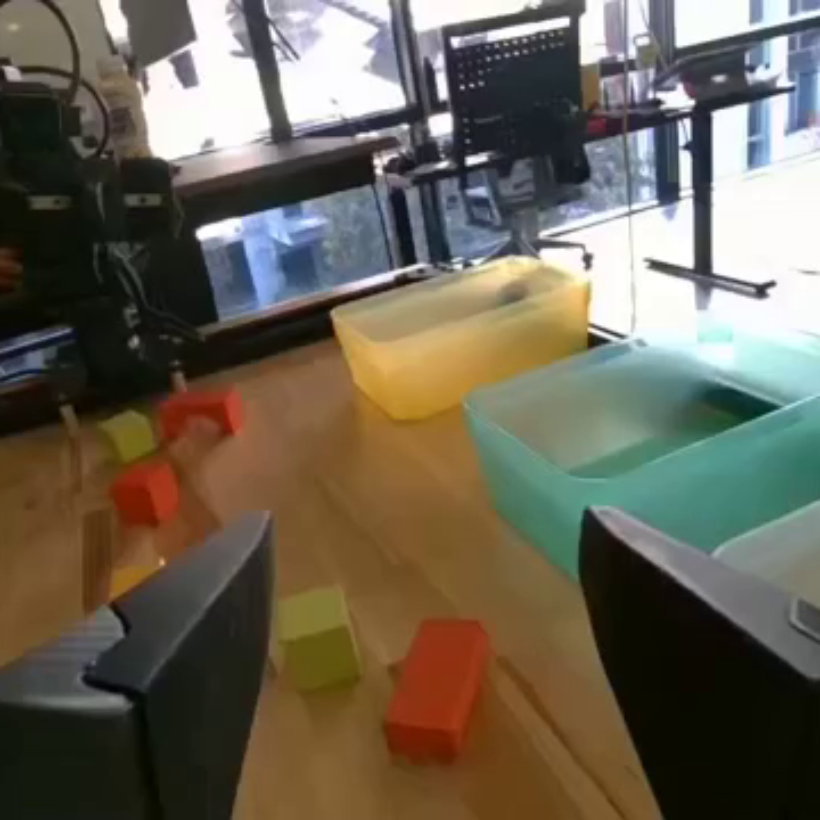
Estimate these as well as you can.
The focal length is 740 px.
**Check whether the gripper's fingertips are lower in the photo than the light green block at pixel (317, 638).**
no

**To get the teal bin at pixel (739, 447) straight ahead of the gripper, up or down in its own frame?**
down

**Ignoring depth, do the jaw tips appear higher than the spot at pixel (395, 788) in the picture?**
yes

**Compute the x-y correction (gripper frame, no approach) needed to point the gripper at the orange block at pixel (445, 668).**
right 2.2 centimeters, down 15.0 centimeters

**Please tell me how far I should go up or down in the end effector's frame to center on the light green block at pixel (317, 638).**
down 14.6 centimeters

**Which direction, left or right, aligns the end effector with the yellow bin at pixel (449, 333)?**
right

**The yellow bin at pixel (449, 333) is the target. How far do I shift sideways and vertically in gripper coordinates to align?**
right 4.8 centimeters, down 7.7 centimeters

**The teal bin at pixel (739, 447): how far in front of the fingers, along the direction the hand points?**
20.8 centimeters

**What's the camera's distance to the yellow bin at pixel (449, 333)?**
53.0 centimeters

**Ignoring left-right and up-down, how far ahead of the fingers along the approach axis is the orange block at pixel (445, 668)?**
15.3 centimeters

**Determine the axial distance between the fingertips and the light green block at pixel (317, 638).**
16.7 centimeters

